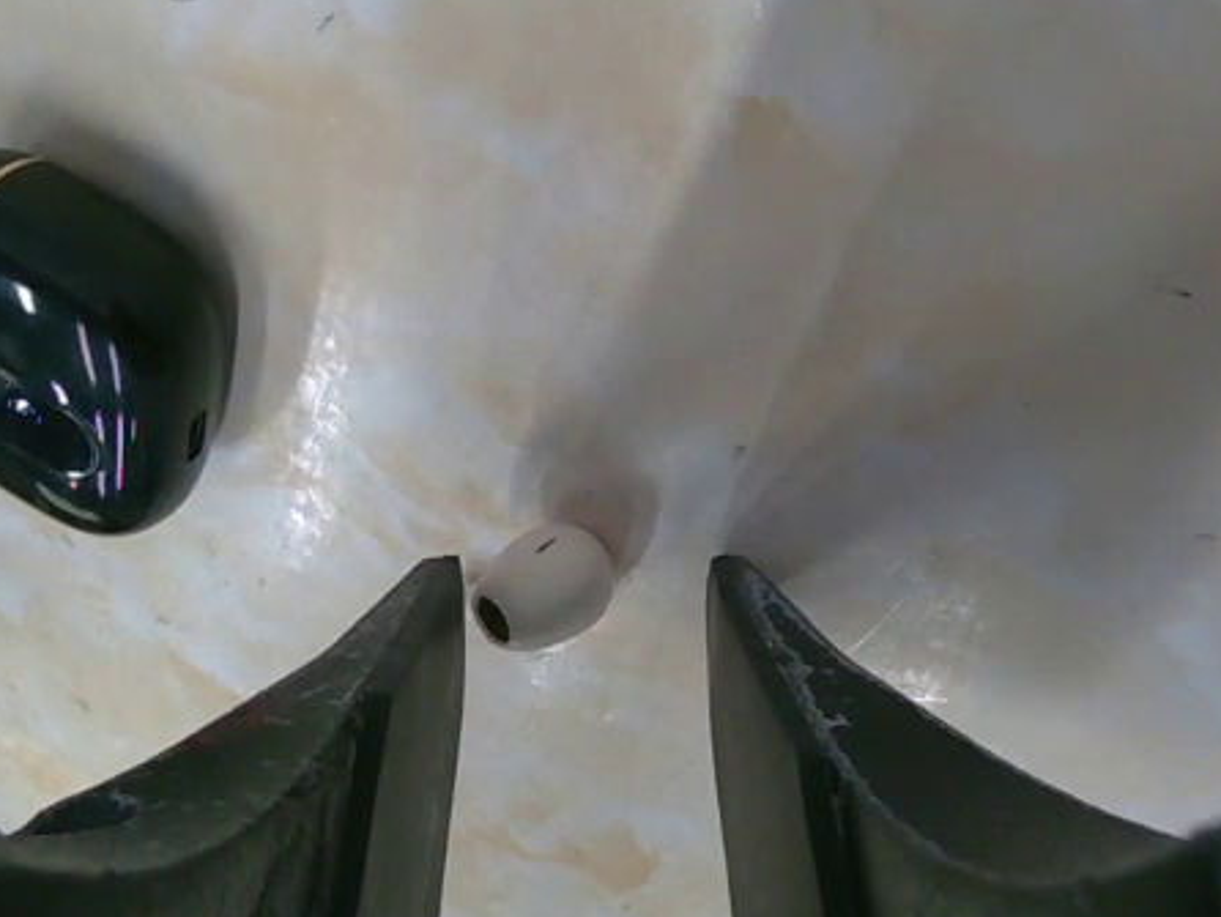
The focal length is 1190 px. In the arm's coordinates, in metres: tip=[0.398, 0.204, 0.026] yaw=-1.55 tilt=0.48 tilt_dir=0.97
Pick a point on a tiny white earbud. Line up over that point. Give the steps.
Tiny white earbud: pixel (546, 584)
Going straight down, the gripper lands at: (588, 573)
Offset right in the image: about -0.004 m
Offset up in the image: about 0.000 m
Image right, in the arm's axes = (cos(yaw), sin(yaw)) = (cos(-1.55), sin(-1.55)) = (0.021, -1.000)
Image up, in the arm's axes = (-sin(yaw), cos(yaw)) = (1.000, 0.021)
Move = offset right * image right + offset up * image up = -0.004 * (0.021, -1.000) + 0.000 * (1.000, 0.021) = (0.000, 0.004) m
Target = tip + move = (0.398, 0.204) + (0.000, 0.004) = (0.398, 0.208) m
Length of the move = sqrt(0.000^2 + 0.004^2) = 0.004 m
Lined up already (within 0.02 m)? 0.004 < 0.02, so yes
